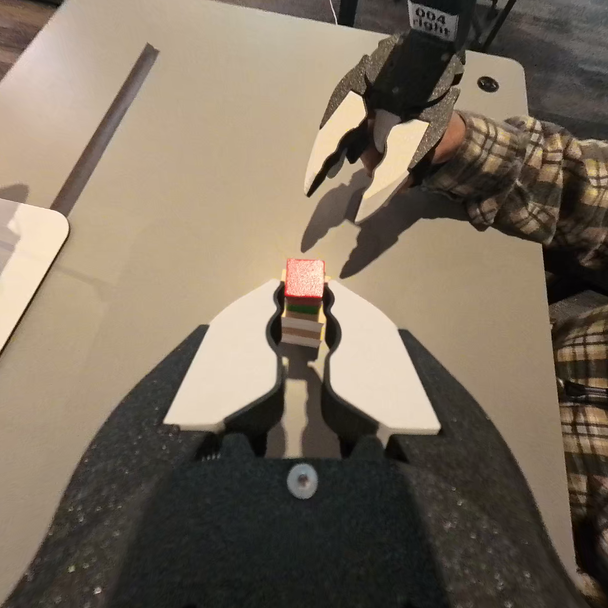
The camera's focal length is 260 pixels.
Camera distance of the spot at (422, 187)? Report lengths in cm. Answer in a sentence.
The spot at (422, 187) sits about 33.1 cm away.
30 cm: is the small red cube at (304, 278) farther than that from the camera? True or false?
False.
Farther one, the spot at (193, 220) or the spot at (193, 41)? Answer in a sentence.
The spot at (193, 41) sits farther back.
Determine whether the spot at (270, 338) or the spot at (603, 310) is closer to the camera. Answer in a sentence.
The spot at (270, 338) sits closer.
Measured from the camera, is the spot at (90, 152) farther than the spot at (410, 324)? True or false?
True.
